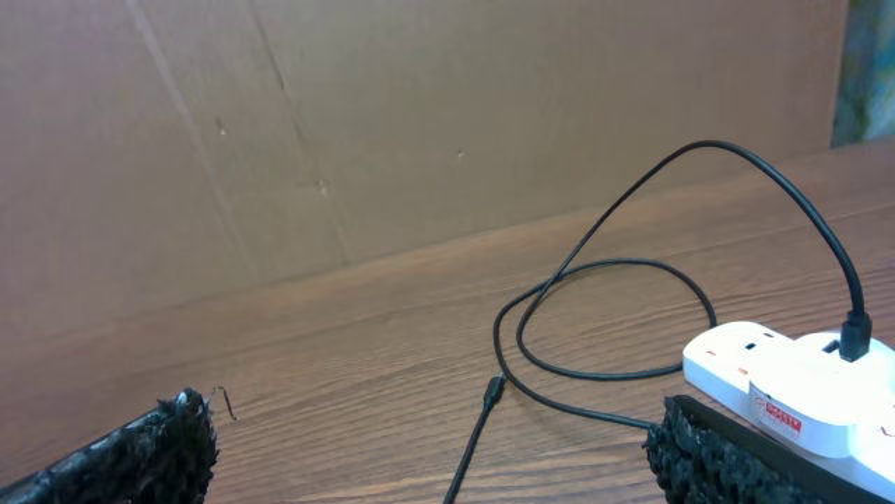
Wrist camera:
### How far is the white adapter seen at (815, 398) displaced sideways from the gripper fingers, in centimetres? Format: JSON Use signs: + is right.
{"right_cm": 18.4}

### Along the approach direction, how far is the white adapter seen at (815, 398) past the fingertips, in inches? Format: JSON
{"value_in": 4.0}

